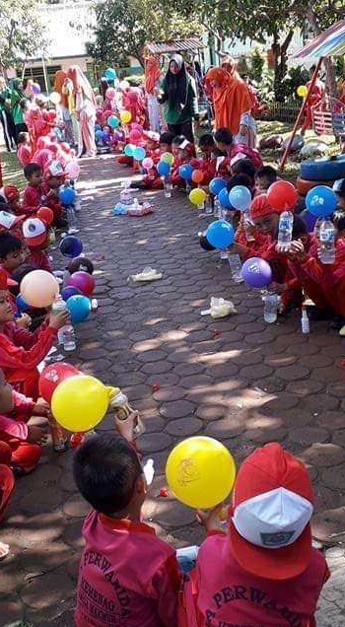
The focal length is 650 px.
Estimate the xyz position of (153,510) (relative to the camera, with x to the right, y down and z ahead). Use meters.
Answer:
(-0.09, 0.96, 3.23)

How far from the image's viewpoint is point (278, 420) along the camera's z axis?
3.81 metres

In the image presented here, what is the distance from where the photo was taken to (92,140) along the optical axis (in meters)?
16.2

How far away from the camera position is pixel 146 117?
50.7ft

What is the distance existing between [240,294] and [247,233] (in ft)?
1.91

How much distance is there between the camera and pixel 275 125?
16343mm

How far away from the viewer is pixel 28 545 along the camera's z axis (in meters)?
3.13

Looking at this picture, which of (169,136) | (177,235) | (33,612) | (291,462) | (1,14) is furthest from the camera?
(1,14)

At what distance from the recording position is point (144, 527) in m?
2.26

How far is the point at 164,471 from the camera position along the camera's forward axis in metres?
3.53

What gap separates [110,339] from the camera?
534 cm

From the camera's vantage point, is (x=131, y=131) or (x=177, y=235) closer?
(x=177, y=235)

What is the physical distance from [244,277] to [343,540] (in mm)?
2545

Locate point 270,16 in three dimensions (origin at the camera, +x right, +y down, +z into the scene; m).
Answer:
(2.11, -6.39, 13.55)

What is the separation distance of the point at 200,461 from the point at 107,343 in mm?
3072

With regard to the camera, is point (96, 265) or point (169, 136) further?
point (169, 136)

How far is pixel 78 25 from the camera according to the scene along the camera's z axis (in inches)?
1595

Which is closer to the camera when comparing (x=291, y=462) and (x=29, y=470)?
(x=291, y=462)

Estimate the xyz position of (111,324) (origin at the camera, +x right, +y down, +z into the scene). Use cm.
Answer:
(-53, 10, 567)

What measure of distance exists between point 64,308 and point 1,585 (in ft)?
5.35

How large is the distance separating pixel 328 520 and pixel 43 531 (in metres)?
1.36

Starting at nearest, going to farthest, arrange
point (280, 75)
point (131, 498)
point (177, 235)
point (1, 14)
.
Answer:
point (131, 498)
point (177, 235)
point (280, 75)
point (1, 14)

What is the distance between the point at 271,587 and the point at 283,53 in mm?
17957
